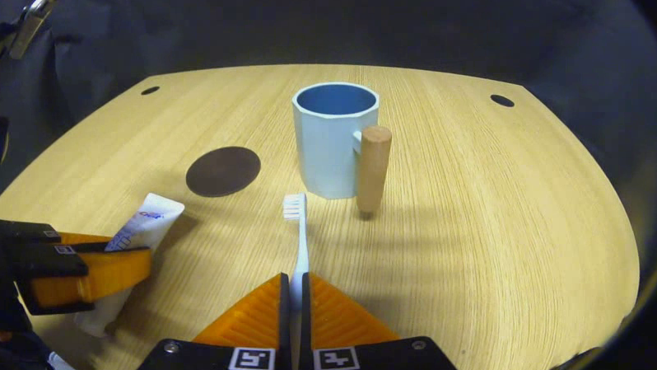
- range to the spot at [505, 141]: 14.2 inches
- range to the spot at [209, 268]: 8.6 inches
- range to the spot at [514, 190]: 11.2 inches
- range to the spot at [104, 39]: 19.0 inches
